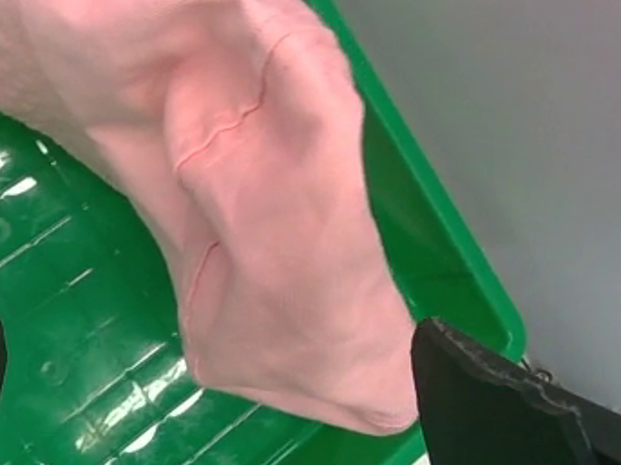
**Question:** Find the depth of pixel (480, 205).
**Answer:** Pixel (480, 205) sits about 0.418 m away.

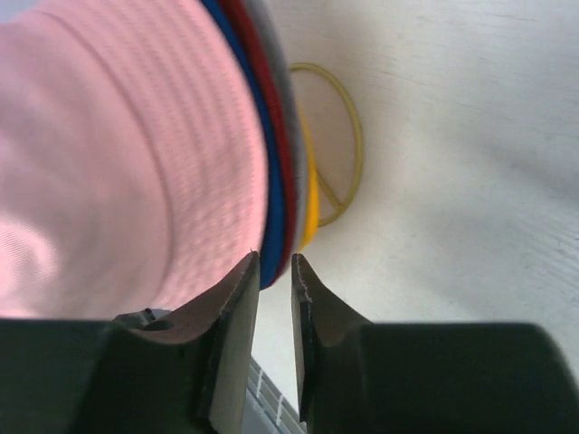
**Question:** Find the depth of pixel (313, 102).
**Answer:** Pixel (313, 102) sits about 0.296 m away.

